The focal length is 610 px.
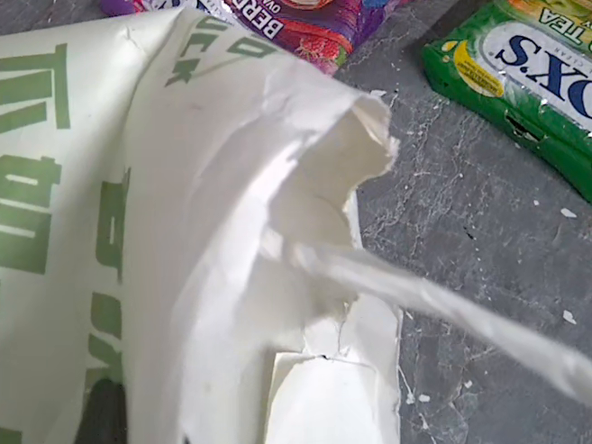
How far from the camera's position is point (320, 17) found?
0.345 meters

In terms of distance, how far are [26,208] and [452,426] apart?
0.793 ft

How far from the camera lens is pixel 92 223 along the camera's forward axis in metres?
0.108

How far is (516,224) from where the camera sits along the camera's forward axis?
35.1cm

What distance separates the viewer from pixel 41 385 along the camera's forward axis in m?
0.104

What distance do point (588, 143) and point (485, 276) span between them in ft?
0.266

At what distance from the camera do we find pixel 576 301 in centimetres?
34.2

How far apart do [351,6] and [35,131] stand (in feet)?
0.876

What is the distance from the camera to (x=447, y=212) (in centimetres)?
34.5

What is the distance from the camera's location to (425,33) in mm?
390

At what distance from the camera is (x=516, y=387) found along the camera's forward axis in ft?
1.050

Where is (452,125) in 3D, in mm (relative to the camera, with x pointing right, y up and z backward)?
(83, 53, -367)

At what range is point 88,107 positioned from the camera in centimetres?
11.3

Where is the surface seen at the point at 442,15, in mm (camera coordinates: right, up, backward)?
(89, 122, -399)

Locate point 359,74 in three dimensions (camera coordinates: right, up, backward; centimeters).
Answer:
(3.5, 8.3, -37.0)
